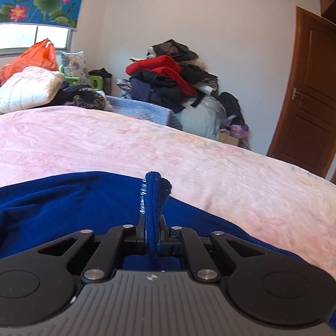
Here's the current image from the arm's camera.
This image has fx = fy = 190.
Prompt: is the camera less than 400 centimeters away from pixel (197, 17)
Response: yes

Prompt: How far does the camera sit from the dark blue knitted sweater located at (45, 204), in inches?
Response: 8.6 inches

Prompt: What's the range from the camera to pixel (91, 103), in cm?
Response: 72.3 centimeters

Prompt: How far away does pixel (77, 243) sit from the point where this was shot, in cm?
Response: 7.1 centimeters

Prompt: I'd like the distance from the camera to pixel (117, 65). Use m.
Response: 2.422 meters

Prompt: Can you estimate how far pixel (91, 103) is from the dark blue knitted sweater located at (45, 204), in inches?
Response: 24.3 inches

